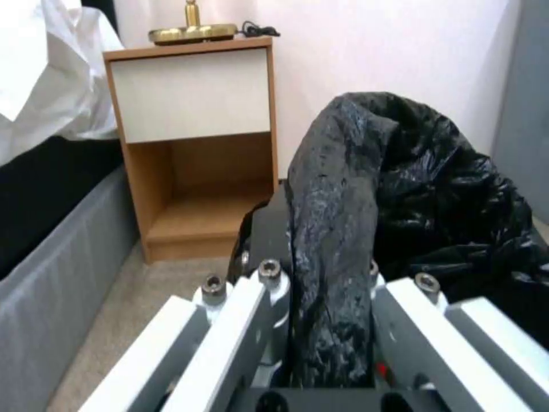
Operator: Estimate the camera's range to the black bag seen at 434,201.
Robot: I'd estimate 7.5 inches.
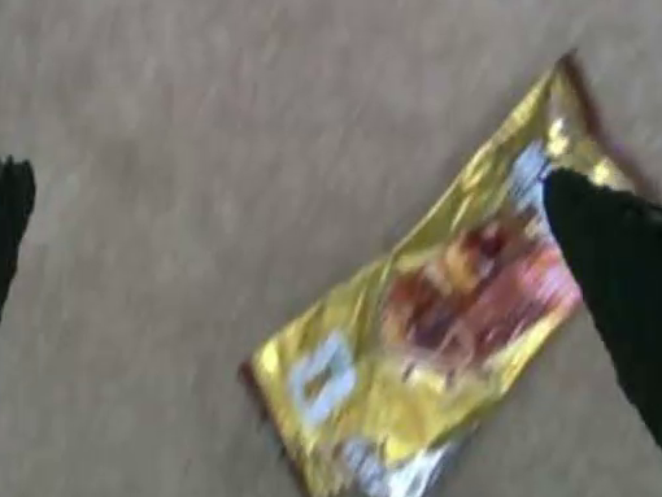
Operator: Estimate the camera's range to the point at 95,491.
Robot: I'd estimate 10.8 inches.
